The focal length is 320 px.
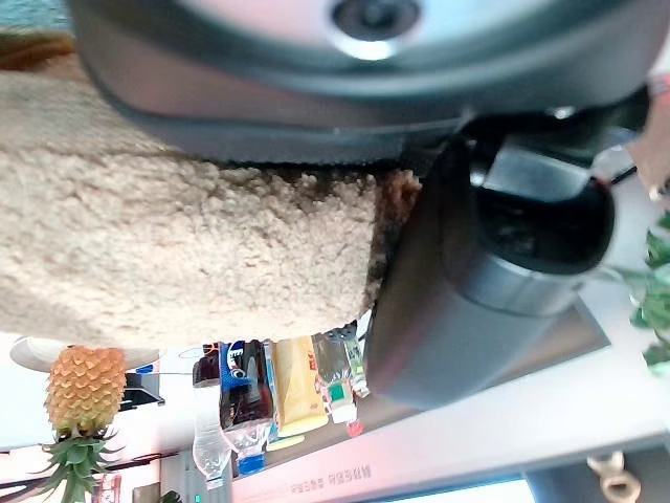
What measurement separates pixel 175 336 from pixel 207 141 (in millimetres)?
59

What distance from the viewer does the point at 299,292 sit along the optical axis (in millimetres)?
90

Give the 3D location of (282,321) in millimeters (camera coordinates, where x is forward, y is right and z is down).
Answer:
(96, -21, 17)

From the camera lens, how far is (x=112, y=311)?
82 millimetres

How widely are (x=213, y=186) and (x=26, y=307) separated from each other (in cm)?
5.9

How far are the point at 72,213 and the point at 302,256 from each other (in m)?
0.048

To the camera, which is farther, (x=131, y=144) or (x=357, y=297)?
(x=357, y=297)

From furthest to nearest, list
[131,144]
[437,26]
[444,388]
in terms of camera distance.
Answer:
[444,388], [131,144], [437,26]

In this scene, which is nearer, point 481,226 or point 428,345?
point 481,226

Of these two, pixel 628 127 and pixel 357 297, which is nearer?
pixel 628 127

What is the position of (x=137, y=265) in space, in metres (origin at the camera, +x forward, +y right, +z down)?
(0.072, -0.049, 0.000)

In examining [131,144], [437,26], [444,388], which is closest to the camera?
[437,26]

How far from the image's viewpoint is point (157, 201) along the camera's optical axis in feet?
0.216

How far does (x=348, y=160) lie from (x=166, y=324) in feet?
0.218

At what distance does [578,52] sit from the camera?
4.2 centimetres

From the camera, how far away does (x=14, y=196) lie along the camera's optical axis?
0.063 meters

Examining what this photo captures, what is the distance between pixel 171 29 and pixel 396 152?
41 mm

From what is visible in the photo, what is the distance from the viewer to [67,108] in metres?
0.061

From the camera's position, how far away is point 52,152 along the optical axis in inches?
2.39

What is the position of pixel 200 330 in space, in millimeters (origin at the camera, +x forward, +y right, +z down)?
(91, -44, 19)

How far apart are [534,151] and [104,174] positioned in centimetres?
8.0

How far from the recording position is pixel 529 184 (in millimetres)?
54

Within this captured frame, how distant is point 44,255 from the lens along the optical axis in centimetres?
7.1
